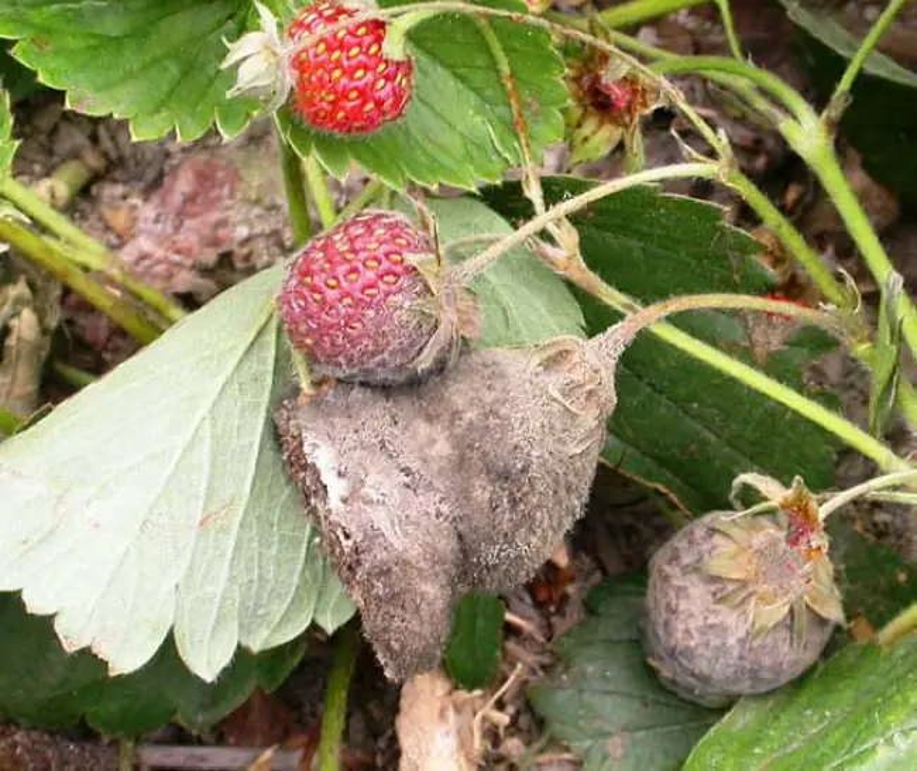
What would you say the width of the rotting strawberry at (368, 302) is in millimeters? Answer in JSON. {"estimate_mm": 22}
